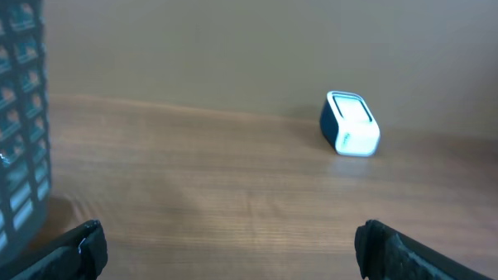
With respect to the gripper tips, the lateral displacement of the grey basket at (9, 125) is 169 millimeters to the left.
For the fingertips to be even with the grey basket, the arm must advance 112 millimeters.
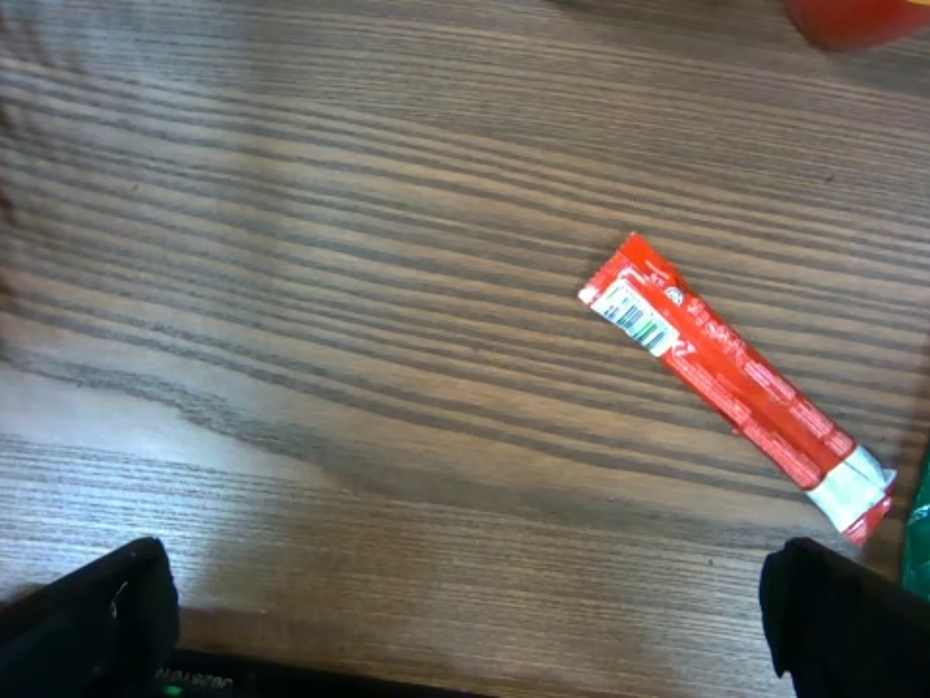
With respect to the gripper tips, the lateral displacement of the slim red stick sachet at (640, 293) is 63 millimeters to the right.
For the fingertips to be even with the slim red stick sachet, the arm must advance 159 millimeters.
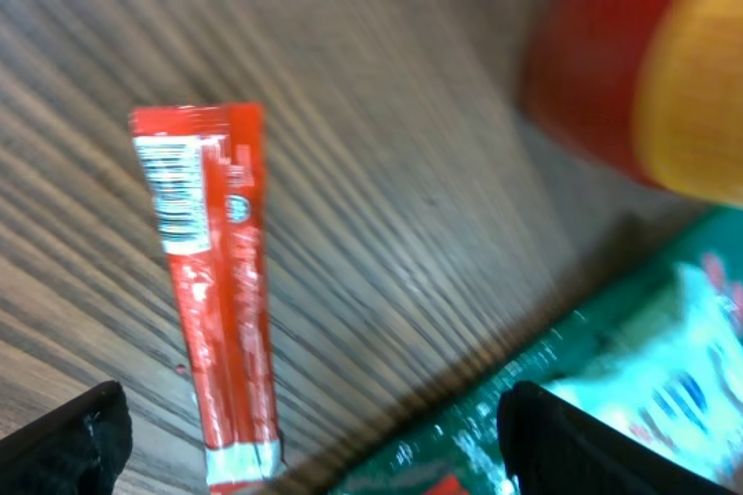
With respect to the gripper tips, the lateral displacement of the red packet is 32 millimeters to the left.
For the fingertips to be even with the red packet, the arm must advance 48 millimeters.
